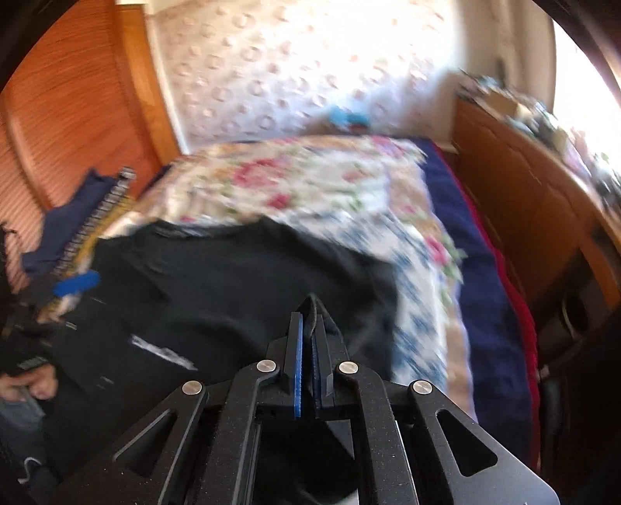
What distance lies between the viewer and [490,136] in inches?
38.75

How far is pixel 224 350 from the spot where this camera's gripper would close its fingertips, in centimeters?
10.9

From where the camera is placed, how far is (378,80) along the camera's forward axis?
1.350 meters

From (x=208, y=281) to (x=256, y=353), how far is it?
11.0 cm

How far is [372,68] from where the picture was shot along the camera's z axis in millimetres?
1293

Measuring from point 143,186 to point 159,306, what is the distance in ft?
3.801

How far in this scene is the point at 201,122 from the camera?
1767 mm

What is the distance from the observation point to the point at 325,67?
1.350 meters

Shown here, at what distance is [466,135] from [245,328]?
1883mm

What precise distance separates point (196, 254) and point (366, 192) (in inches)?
26.44

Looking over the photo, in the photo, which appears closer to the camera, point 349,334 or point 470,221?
point 349,334

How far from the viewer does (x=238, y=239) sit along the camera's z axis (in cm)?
29.1

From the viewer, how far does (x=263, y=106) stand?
164.3cm

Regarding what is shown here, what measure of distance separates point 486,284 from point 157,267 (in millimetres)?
700

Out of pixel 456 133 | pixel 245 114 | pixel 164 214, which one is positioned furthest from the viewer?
pixel 245 114

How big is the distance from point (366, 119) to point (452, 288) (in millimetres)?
1517

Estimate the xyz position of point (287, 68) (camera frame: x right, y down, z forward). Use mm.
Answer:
(-130, -1423, 1383)

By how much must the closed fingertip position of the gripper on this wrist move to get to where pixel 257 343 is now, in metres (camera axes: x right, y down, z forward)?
(-0.041, 0.035, 0.061)

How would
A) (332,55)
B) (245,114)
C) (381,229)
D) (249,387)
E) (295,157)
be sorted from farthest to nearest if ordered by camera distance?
(245,114)
(332,55)
(295,157)
(381,229)
(249,387)

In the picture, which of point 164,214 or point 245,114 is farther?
point 245,114

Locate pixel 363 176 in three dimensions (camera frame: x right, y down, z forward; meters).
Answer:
(0.234, -0.319, 0.885)

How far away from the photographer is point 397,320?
198 millimetres

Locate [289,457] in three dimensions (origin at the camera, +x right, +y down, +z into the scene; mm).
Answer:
(-11, 148, 132)

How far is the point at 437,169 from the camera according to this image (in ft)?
2.907

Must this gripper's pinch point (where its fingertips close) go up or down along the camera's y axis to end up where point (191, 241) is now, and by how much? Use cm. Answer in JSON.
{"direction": "up", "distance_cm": 6.0}

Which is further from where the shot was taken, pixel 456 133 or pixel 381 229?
pixel 456 133

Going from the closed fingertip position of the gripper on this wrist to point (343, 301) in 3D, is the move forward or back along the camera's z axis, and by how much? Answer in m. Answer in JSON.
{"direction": "forward", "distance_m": 0.089}
